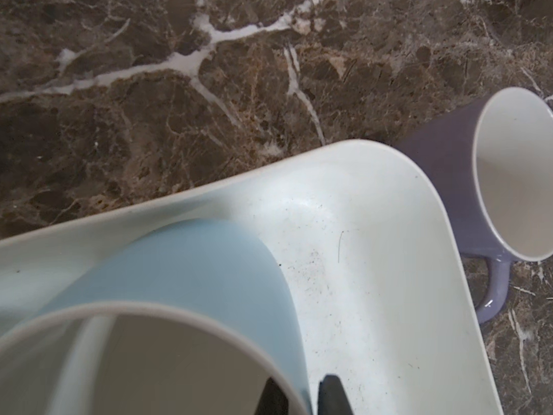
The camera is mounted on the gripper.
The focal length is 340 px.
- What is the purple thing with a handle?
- A mug
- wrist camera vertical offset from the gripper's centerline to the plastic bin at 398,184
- Up 1.8 cm
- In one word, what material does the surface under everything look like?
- Marble
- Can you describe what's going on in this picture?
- A light blue cup sits in a white tray with rounded corners, close to the camera, with the dark tips of a gripper at its rim. A purple mug with a pale inside is outside the tray on the right. Everything is on a dark brown stone-like surface with white veins.
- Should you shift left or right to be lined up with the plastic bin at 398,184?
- Right
